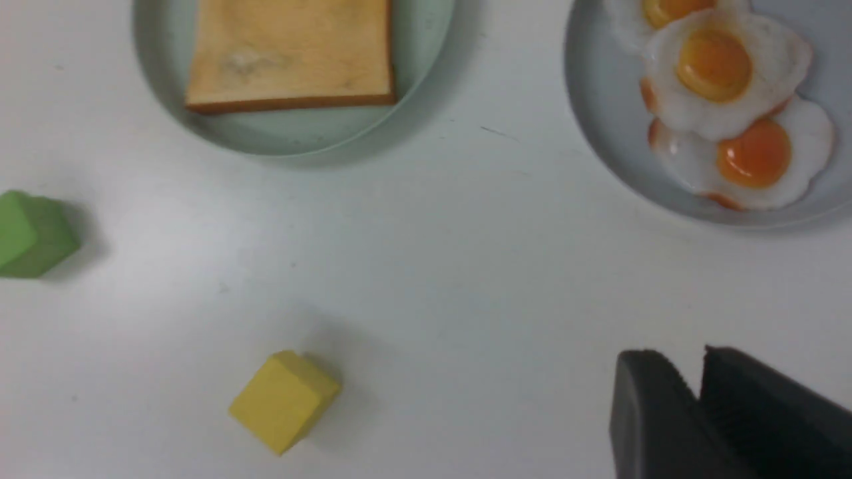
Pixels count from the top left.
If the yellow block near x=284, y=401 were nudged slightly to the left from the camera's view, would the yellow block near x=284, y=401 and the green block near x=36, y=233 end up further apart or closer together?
Closer together.
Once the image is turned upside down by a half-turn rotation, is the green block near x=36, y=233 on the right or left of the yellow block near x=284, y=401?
Right.
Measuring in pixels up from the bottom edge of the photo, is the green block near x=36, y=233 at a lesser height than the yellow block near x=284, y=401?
No.
